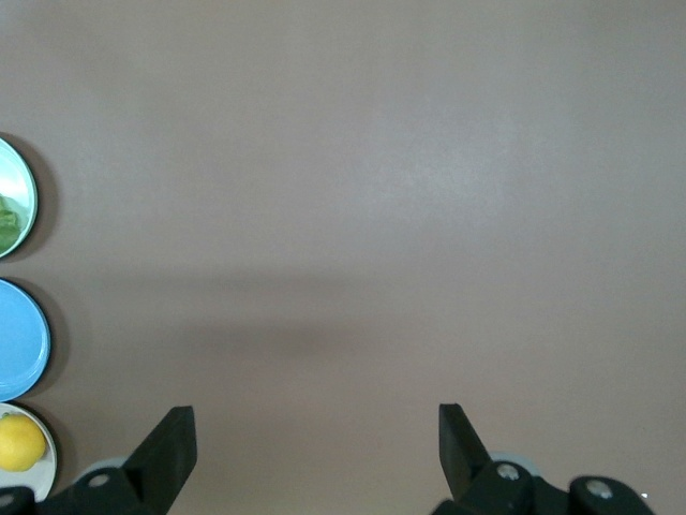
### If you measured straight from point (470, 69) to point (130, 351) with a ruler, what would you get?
Approx. 65.3 cm

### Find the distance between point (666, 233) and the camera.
Approx. 57.1 cm

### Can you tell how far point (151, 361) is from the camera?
Approx. 64.2 cm

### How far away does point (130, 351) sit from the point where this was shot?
Approx. 64.2 cm

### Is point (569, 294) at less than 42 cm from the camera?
No

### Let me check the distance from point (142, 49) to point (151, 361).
Approx. 46.4 cm

